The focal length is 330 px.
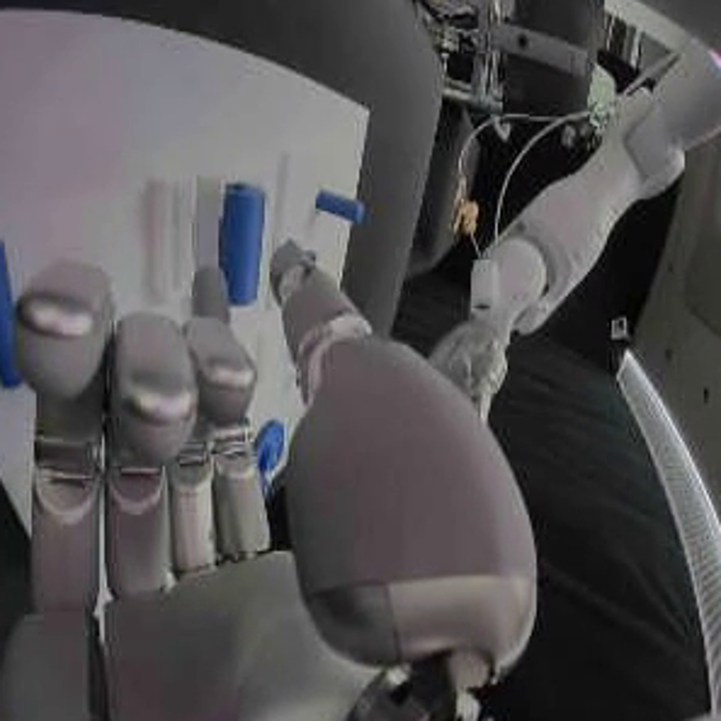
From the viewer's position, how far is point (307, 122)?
23.7cm

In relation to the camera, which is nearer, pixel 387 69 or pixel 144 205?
pixel 144 205

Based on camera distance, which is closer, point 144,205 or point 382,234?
point 144,205

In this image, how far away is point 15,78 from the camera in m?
0.055

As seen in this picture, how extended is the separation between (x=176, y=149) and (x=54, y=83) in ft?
0.233

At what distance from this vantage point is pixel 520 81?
99.0 centimetres

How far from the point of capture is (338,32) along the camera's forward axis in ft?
0.792

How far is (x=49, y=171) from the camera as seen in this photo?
3.22 inches

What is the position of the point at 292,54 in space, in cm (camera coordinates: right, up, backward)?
(-3.8, 18.2, -19.9)

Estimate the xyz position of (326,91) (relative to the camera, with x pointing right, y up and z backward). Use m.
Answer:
(-0.019, 0.186, -0.248)

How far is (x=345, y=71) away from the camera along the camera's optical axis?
0.272 m

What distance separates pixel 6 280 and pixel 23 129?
50 mm

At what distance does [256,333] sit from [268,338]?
21mm

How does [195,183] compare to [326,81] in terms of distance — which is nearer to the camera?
[195,183]

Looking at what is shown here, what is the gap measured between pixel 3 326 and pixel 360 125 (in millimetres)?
346

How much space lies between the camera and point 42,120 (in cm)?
7.1

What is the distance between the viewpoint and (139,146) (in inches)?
4.67

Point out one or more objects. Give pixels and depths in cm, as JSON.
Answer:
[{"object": "cylinder", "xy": [243, 239], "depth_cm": 17.3}]
